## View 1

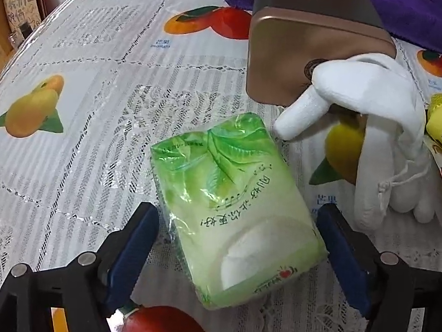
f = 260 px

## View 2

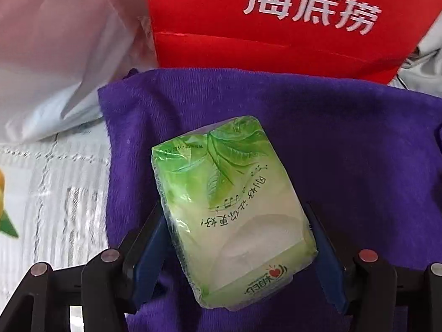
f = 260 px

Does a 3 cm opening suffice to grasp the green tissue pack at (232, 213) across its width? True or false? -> false
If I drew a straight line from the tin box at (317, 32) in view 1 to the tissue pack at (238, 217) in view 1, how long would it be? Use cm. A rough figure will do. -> 9 cm
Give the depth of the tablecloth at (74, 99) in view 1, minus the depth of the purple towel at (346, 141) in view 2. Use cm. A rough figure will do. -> -5 cm
